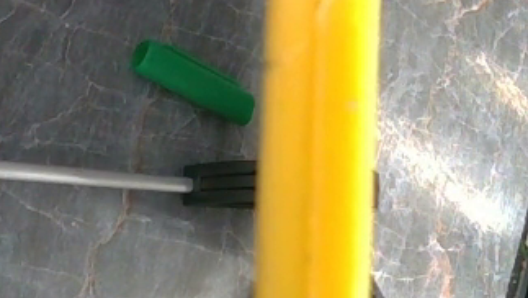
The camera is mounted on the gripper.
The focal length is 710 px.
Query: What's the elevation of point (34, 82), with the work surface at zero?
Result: Measured up from the work surface, point (34, 82) is at 0.0 cm.
